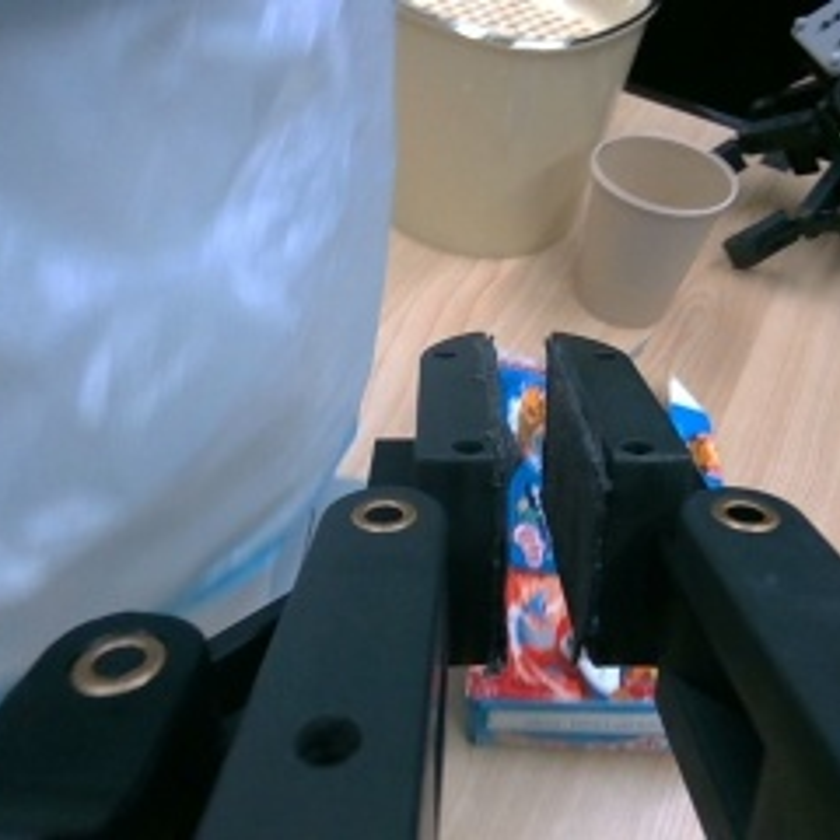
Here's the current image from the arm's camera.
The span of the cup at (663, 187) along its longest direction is 10 cm.
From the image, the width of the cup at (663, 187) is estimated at 6 cm.
